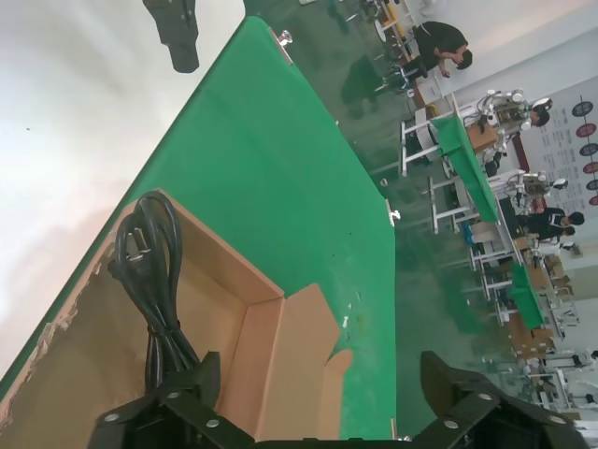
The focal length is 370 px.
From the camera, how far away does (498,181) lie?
4.435 metres

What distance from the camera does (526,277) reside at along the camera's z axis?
4.534 metres

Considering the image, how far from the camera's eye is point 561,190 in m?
4.690

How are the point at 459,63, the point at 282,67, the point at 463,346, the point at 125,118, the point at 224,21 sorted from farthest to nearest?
the point at 459,63 > the point at 463,346 > the point at 282,67 > the point at 224,21 > the point at 125,118

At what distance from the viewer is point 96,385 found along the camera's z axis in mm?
265

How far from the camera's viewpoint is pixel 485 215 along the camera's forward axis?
394.8 cm

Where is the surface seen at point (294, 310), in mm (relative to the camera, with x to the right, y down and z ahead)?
(-7, 94, 409)

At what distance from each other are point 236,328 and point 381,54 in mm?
4905

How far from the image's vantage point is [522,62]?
168.99 inches

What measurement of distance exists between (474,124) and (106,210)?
454.0cm

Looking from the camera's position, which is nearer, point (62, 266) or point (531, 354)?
point (62, 266)

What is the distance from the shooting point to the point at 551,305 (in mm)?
4678

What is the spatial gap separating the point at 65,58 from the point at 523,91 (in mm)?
5235

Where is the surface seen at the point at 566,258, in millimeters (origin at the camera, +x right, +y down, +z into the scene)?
(3549, 434, 4833)

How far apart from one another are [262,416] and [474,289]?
460.8cm

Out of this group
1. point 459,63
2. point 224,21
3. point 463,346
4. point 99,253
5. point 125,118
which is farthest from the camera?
point 459,63

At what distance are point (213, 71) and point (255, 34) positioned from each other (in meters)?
0.182

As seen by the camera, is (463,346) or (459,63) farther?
(459,63)

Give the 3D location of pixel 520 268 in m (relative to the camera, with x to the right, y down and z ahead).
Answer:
(2.767, 0.538, 4.566)

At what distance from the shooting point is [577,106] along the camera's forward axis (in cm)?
430.3

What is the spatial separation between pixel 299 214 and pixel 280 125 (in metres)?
0.154

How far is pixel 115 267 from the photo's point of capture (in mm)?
249
